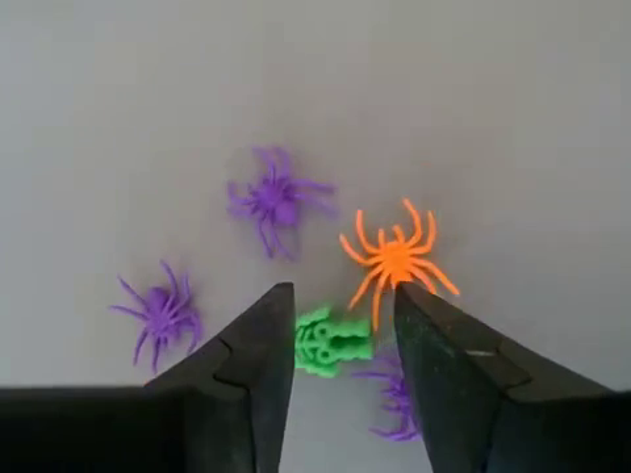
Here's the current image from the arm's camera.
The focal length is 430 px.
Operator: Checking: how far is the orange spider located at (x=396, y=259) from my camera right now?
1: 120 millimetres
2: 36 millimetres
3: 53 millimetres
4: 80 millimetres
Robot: 1: 120 millimetres
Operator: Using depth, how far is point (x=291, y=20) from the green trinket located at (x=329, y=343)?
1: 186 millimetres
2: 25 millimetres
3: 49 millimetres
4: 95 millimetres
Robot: 4: 95 millimetres
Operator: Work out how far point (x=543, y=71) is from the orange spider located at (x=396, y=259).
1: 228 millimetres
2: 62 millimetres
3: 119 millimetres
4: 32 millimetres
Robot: 2: 62 millimetres
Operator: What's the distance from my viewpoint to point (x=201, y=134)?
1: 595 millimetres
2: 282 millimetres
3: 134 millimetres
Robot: 3: 134 millimetres
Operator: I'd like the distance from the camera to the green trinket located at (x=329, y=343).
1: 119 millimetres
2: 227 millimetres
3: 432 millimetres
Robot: 1: 119 millimetres
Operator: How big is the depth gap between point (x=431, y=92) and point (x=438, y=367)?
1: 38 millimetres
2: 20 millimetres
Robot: 1: 38 millimetres
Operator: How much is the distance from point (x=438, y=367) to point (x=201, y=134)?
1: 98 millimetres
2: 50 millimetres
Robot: 1: 98 millimetres
